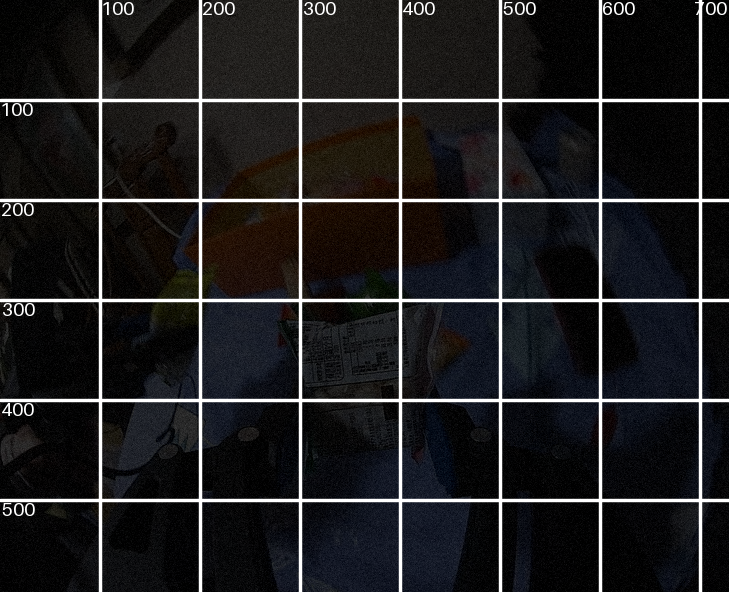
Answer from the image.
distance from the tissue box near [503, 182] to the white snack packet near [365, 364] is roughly 254 millimetres
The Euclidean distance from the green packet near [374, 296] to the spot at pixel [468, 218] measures 179 millimetres.
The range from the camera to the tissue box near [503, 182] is 247 millimetres.
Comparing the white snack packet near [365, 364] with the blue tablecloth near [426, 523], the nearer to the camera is the white snack packet.
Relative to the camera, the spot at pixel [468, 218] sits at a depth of 343 millimetres.
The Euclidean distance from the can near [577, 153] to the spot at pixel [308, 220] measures 383 millimetres.
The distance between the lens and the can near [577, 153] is 267 millimetres.
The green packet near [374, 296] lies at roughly 283 millimetres from the camera.
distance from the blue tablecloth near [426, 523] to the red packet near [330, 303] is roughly 241 millimetres
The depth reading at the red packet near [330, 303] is 311 millimetres.
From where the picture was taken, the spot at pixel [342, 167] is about 436 millimetres away.
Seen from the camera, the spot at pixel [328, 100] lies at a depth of 446 millimetres.
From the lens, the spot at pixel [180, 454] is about 60 millimetres away.
